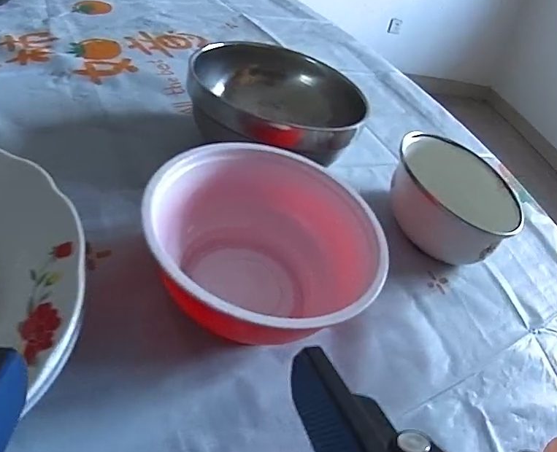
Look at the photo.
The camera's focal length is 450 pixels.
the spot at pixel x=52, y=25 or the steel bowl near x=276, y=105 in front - The steel bowl near x=276, y=105
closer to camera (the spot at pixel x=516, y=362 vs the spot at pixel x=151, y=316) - The spot at pixel x=151, y=316
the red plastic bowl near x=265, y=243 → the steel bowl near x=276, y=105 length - 12.3 centimetres
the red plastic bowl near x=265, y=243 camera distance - 25.9 centimetres
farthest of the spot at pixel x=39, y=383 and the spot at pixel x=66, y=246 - The spot at pixel x=66, y=246
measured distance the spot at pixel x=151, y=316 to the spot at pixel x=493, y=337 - 22.1 centimetres
